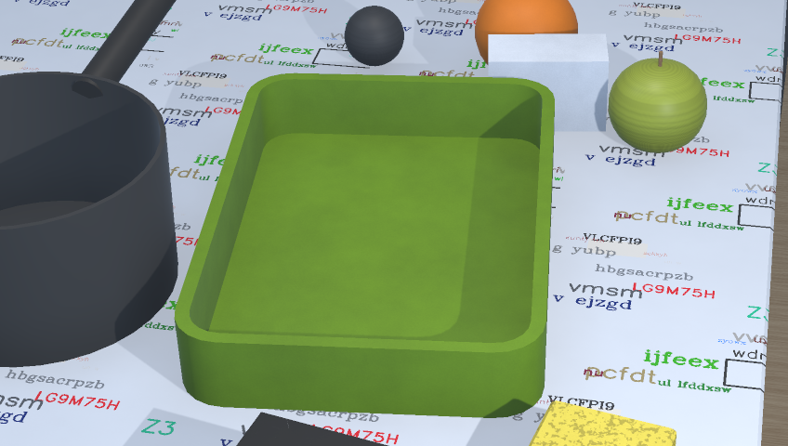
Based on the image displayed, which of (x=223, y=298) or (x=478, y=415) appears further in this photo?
(x=223, y=298)

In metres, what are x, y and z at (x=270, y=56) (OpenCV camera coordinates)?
(-0.090, -0.121, 1.243)

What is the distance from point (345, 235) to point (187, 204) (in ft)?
0.362

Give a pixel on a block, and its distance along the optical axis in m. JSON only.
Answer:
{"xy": [558, 72], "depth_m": 1.119}

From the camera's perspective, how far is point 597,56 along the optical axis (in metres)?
1.119

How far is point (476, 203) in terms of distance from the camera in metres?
1.071

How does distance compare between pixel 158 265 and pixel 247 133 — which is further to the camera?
pixel 247 133

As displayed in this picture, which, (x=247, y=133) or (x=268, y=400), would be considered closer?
(x=268, y=400)

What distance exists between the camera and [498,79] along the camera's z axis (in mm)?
1115

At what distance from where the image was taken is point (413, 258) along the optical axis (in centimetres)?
102.5

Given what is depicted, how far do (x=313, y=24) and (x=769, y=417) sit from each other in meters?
1.038

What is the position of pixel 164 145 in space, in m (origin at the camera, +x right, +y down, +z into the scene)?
(-0.130, -0.044, 0.968)

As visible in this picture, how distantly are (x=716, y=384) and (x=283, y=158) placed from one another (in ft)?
1.121

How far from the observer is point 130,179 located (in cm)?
105.8

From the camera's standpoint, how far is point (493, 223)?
1053 millimetres

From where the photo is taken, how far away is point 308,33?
4.165 feet

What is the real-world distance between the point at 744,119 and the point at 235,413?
0.433 meters

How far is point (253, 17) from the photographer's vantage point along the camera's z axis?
129.4 cm
